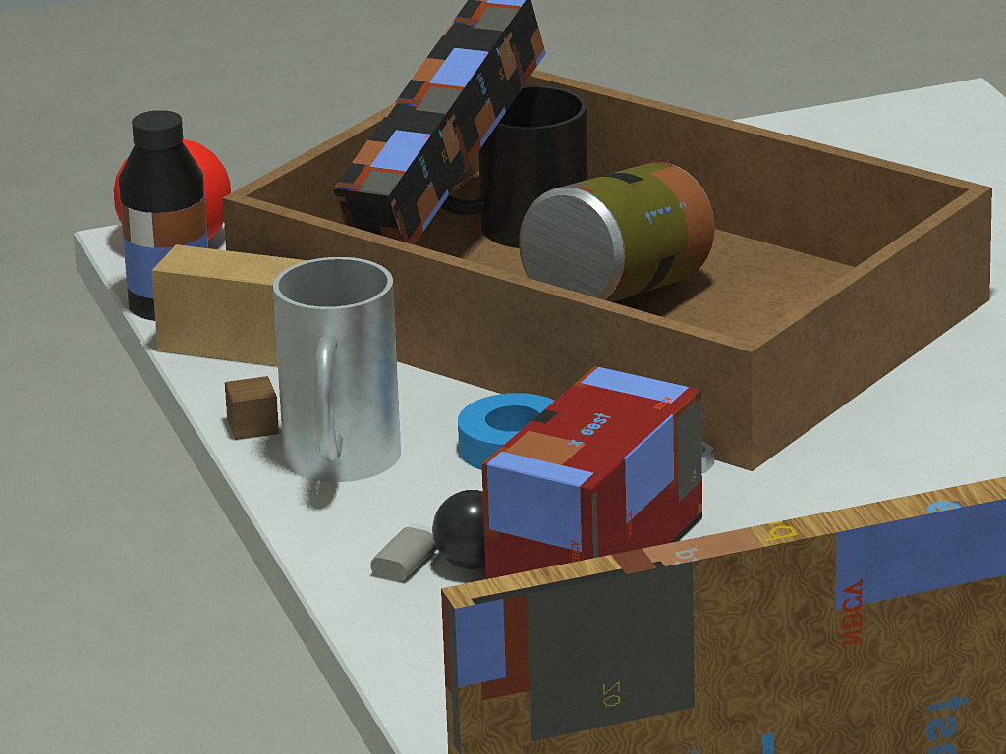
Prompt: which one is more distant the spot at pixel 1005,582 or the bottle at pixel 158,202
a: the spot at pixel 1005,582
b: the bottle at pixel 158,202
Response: b

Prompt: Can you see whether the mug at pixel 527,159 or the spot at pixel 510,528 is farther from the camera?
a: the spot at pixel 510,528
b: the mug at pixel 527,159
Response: b

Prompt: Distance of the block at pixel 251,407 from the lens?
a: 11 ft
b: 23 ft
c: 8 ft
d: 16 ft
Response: c

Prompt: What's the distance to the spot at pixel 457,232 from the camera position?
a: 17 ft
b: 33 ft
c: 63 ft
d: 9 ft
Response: d

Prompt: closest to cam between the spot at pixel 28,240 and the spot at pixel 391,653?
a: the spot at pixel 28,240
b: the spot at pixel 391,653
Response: b

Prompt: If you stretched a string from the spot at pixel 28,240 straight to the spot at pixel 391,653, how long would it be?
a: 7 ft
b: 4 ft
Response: a

